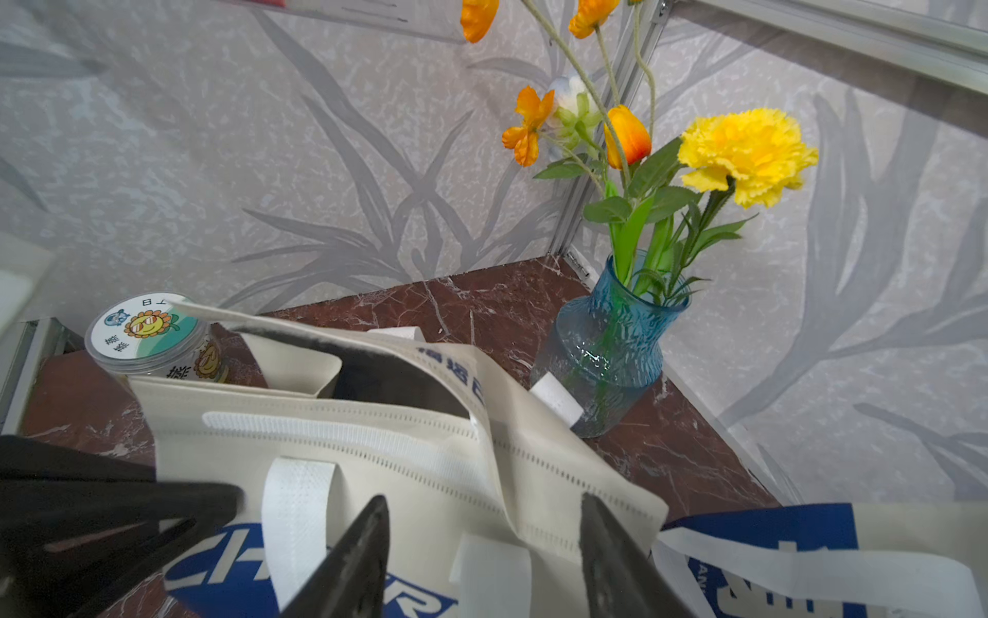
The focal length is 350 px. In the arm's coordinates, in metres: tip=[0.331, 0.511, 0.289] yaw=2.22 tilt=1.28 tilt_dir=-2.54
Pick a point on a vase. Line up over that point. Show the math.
Vase: at (602, 353)
Spot straight below the gripper: (458, 567)
Gap right in the picture ≈ 0.146 m
Gap up in the picture ≈ 0.198 m
Picture right, in the arm's axes = (cos(yaw), sin(yaw)) = (cos(2.22), sin(2.22)) = (-0.605, 0.797)
Picture up, in the arm's axes = (-sin(yaw), cos(yaw)) = (-0.797, -0.605)
Move = gap right × picture right + gap up × picture up = 0.146 × (-0.605, 0.797) + 0.198 × (-0.797, -0.605) = (-0.246, -0.003) m
Target = tip + move = (0.331, 0.511) + (-0.246, -0.003) = (0.085, 0.508) m
Distance to move = √((-0.246)² + (-0.003)²) = 0.246 m
Lined up already (within 0.02 m)? 0.246 ≥ 0.02, so no
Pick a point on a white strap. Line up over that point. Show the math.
White strap: at (773, 569)
Spot straight below the gripper: (458, 567)
Gap right in the picture ≈ 0.183 m
Gap up in the picture ≈ 0.017 m
Picture right, in the arm's axes = (cos(yaw), sin(yaw)) = (cos(2.22), sin(2.22)) = (-0.605, 0.797)
Picture up, in the arm's axes = (-sin(yaw), cos(yaw)) = (-0.797, -0.605)
Move = gap right × picture right + gap up × picture up = 0.183 × (-0.605, 0.797) + 0.017 × (-0.797, -0.605) = (-0.124, 0.136) m
Target = tip + move = (0.331, 0.511) + (-0.124, 0.136) = (0.207, 0.647) m
Distance to move = √((-0.124)² + 0.136²) = 0.184 m
Lined up already (within 0.02 m)? 0.184 ≥ 0.02, so no
